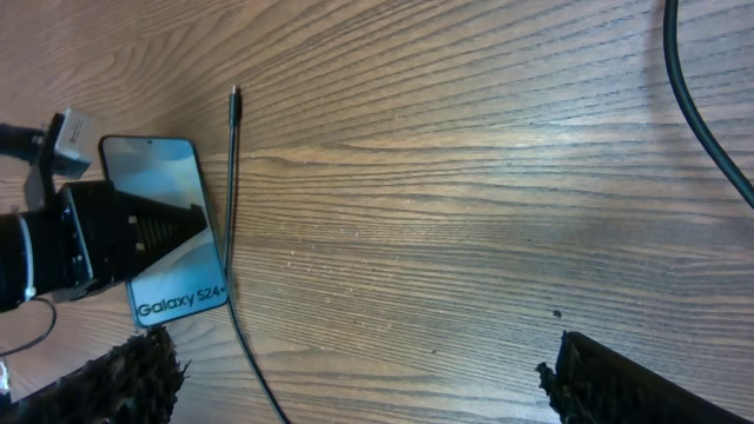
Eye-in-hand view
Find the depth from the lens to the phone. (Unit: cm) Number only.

32.2

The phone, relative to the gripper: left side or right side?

left

